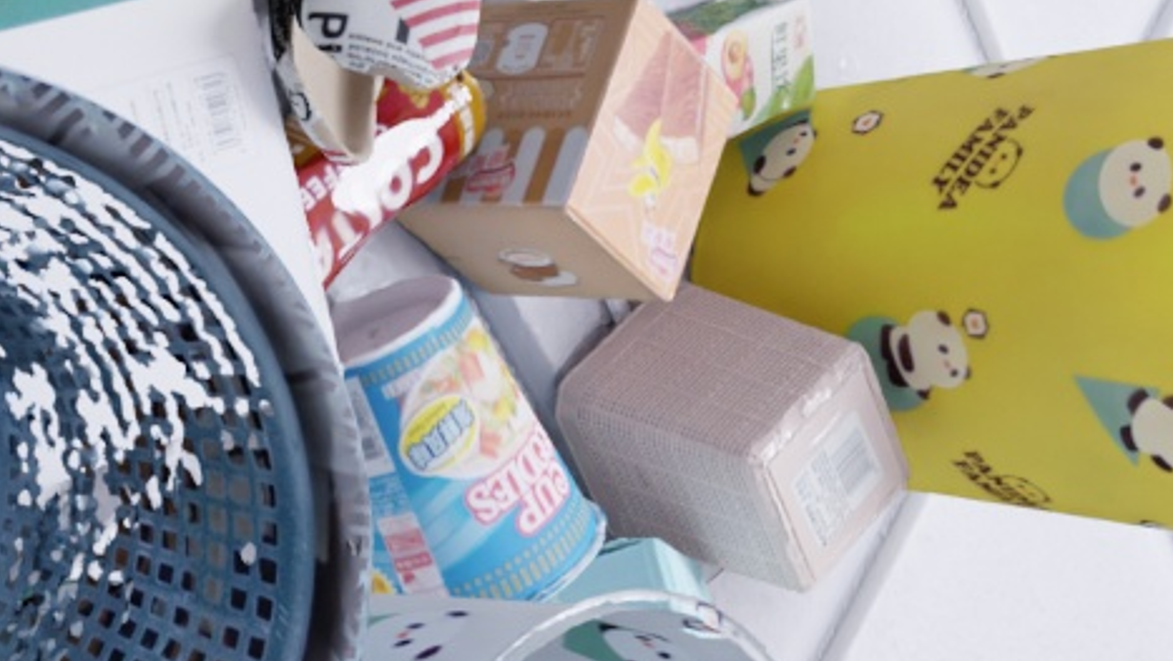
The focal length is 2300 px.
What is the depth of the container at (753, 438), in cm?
95.9
